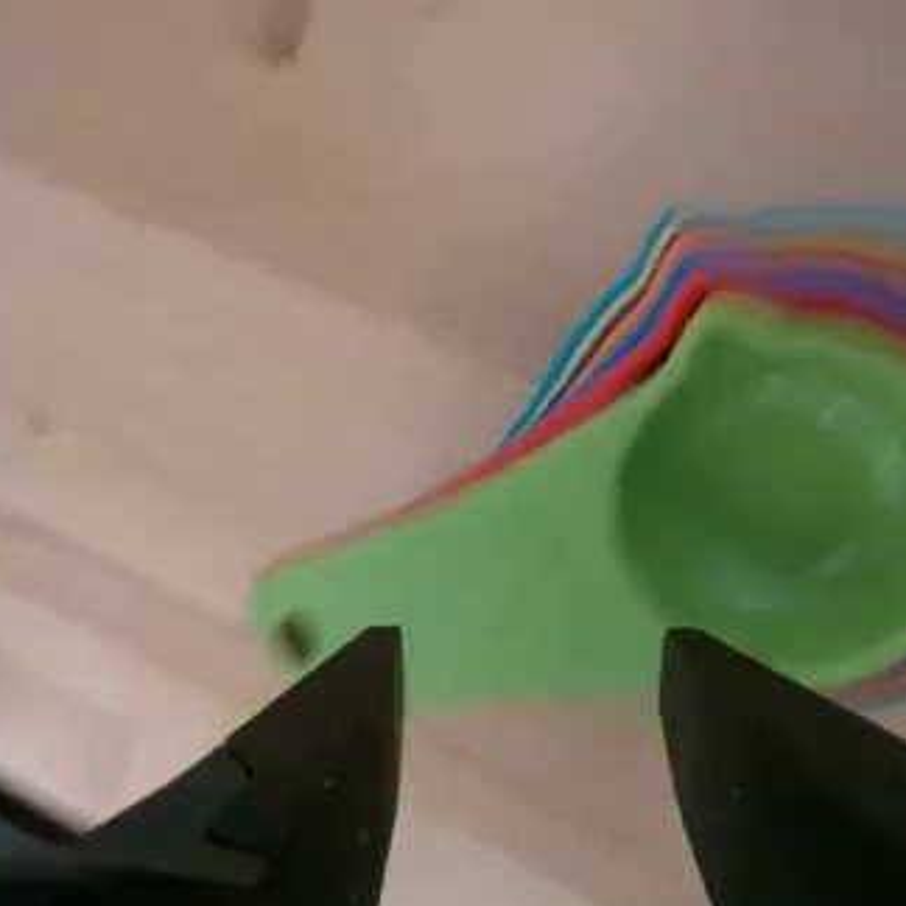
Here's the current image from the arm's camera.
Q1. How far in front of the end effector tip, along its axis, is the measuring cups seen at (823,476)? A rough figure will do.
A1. 0.04 metres

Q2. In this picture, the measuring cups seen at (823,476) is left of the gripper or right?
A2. Right

